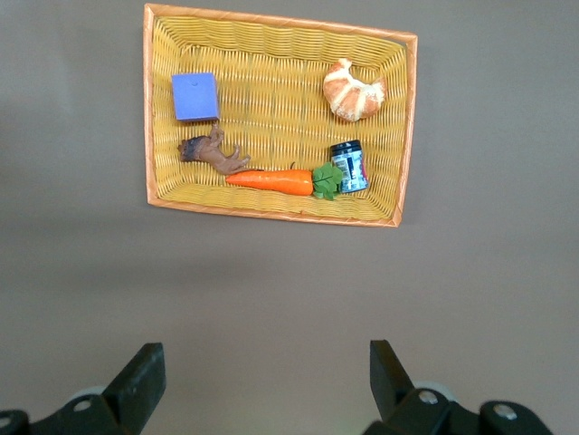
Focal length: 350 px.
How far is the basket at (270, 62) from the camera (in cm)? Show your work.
Actual span ≈ 39.3 cm
Edges: (145, 105), (411, 129)
Span in pixels = √((411 - 145)² + (129 - 105)²) = 267 px
Distance = focal length · actual span / span in pixels = 350 · 39.3 / 267 = 51.5 cm
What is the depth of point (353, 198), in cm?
59.1
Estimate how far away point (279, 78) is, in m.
0.57
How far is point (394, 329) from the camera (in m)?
0.64
